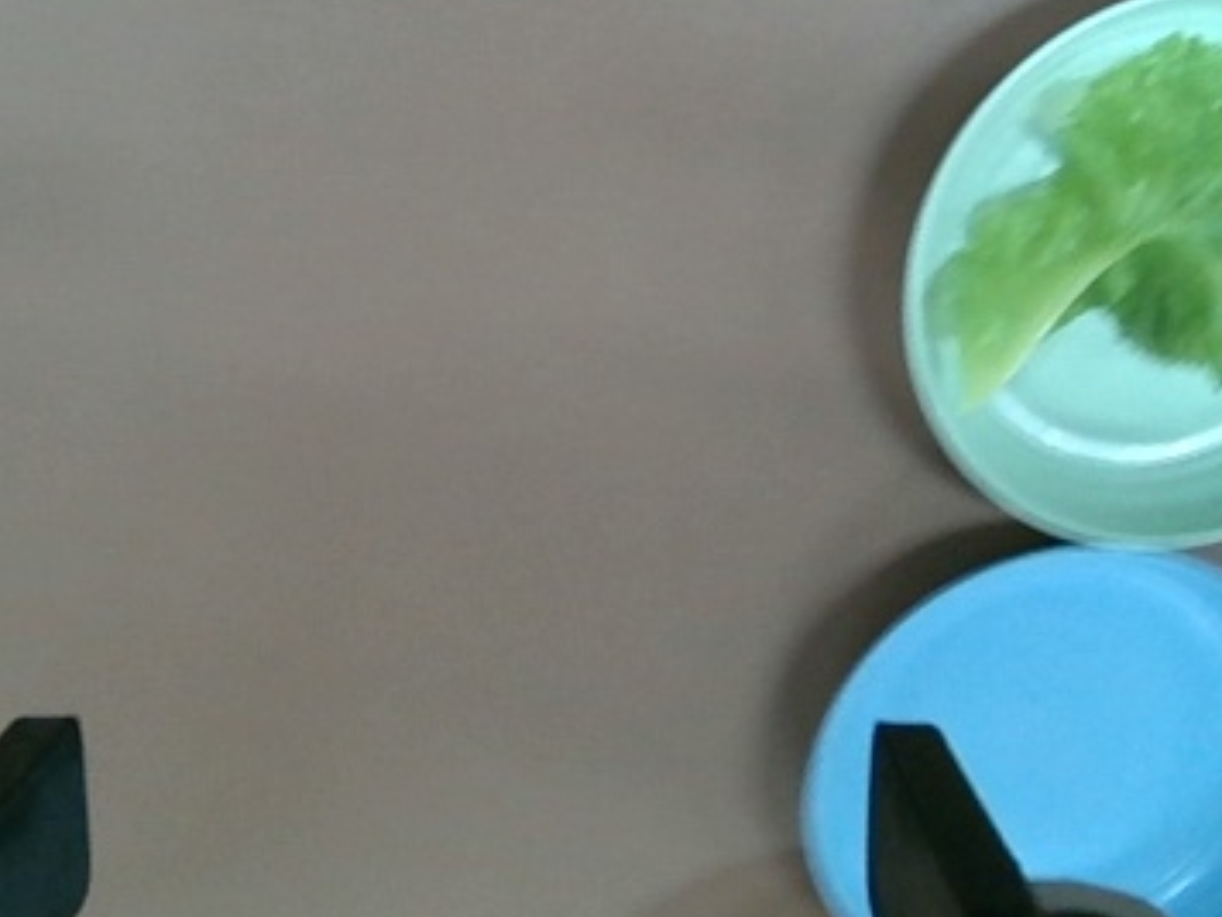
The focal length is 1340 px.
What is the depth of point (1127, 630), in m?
0.51
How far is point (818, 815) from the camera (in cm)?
50.6
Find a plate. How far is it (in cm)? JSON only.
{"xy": [1110, 441], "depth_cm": 48.3}
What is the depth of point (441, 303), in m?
0.47
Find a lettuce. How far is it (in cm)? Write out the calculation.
Pixel: (1209, 207)
Opposite edges: (1156, 46), (1166, 359)
Span in pixels = sqrt((1166 - 1156)^2 + (359 - 46)^2) = 313 px
Real span: about 11.0 cm
Distance = focal length * real span / span in pixels = 1340 * 11.0 / 313 = 47.1 cm
